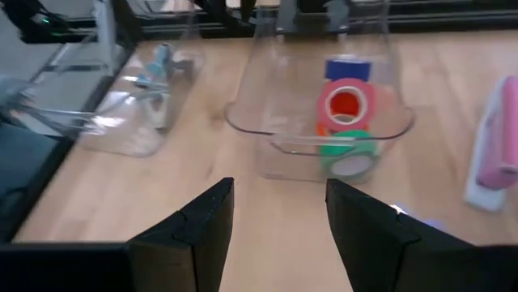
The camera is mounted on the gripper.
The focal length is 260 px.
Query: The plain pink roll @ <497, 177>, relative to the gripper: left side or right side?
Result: right
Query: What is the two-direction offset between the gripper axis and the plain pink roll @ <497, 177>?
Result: right by 0.217m; down by 0.060m
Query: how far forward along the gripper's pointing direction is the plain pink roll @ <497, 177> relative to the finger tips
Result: 0.126m
